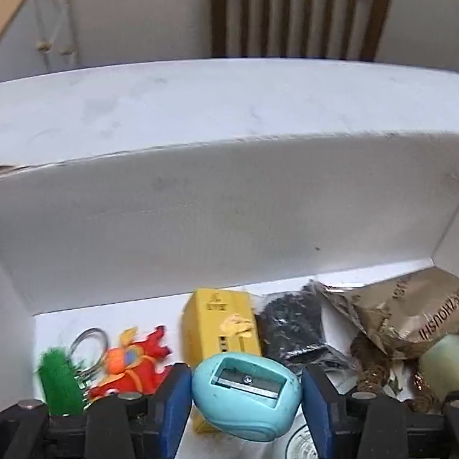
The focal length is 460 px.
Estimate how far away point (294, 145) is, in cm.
21.2
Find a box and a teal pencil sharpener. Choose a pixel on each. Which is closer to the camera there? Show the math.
Box: at (54, 251), depth ≈ 22.7 cm
Teal pencil sharpener: at (249, 396), depth ≈ 14.7 cm
Compare the depths: 14.7 < 22.7
Closer: teal pencil sharpener
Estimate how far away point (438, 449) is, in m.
0.094
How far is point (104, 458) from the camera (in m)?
0.077
